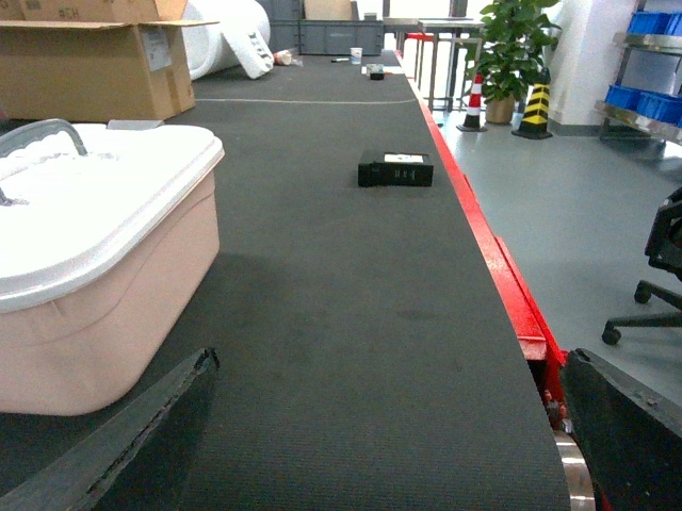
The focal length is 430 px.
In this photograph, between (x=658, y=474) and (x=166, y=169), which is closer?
(x=658, y=474)

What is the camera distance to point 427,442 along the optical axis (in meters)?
0.327

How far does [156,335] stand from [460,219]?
0.464m

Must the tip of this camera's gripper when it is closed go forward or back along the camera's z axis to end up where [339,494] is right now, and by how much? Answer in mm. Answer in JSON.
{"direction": "forward", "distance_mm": 195}

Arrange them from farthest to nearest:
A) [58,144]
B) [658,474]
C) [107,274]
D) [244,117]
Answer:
[244,117], [58,144], [107,274], [658,474]

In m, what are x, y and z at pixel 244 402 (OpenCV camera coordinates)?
(-0.088, 0.116, 0.357)

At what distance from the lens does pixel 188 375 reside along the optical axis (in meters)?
0.089

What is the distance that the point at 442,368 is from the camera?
389mm

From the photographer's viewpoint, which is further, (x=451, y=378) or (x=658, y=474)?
(x=451, y=378)

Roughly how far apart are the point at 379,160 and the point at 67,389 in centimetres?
61.0

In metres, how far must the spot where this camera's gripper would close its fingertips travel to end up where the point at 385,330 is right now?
0.337

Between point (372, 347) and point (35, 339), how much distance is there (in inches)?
10.50

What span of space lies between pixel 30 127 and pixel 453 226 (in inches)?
20.26

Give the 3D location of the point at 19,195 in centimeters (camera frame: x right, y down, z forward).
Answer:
(-26.2, -5.6, 33.7)

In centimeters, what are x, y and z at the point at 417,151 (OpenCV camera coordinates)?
(15.4, -25.8, 96.3)

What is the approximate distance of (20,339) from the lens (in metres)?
0.267

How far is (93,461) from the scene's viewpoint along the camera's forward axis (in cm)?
6.7

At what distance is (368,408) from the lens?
1.160 ft

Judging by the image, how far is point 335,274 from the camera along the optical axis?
20.63 inches

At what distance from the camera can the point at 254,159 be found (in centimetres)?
92.2

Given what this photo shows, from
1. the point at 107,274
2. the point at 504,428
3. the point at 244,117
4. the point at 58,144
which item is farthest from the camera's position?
the point at 244,117

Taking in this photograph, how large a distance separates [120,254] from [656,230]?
169.0 cm

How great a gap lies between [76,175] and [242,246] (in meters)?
0.238

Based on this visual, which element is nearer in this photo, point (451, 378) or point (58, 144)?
point (451, 378)

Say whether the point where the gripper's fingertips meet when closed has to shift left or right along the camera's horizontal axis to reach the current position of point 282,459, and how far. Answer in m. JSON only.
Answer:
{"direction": "left", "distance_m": 0.058}

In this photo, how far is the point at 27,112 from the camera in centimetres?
119.4

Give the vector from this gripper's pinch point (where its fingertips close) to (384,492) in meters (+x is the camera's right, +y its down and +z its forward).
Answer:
(0.016, 0.136, 0.195)
